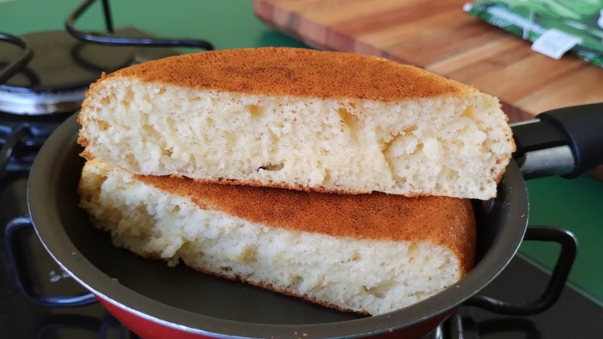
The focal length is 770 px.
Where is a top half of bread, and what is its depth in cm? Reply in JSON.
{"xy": [299, 123], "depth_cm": 32.0}
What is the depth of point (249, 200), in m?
0.322
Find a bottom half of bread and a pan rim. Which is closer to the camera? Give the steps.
Bottom half of bread: at (266, 248), depth ≈ 32.3 cm
Pan rim: at (255, 330), depth ≈ 25.4 cm
Comparison: 25.4 < 32.3
Closer: pan rim
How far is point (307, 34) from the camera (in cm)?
49.4
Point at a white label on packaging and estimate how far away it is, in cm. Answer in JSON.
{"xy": [555, 43], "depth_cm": 46.0}
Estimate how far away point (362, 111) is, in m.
0.312
